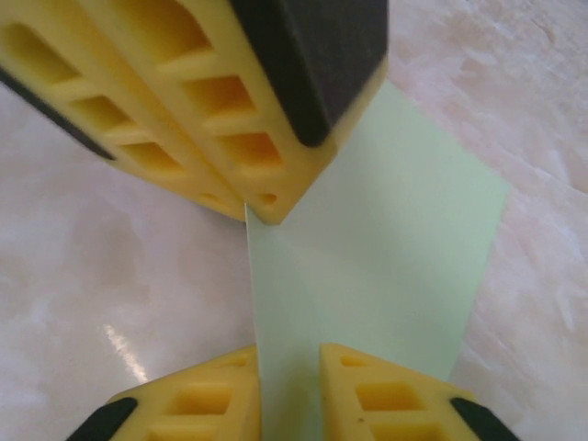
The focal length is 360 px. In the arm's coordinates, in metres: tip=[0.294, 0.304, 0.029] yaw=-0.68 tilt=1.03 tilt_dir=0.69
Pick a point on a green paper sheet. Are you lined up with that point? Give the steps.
Green paper sheet: pixel (370, 268)
Where the gripper would land if lowered vertically: (290, 364)
Offset right in the picture ≈ 0.034 m
Offset up in the picture ≈ 0.036 m
Picture right, in the arm's axes = (cos(yaw), sin(yaw)) = (cos(-0.68), sin(-0.68)) = (0.778, -0.629)
Picture up, in the arm's axes = (-sin(yaw), cos(yaw)) = (0.629, 0.778)
Move = offset right × picture right + offset up × picture up = 0.034 × (0.778, -0.629) + 0.036 × (0.629, 0.778) = (0.049, 0.007) m
Goal = tip + move = (0.294, 0.304) + (0.049, 0.007) = (0.343, 0.311) m
Distance to move = √(0.049² + 0.007²) = 0.049 m
Lined up (within 0.02 m)? 0.049 ≥ 0.02, so no
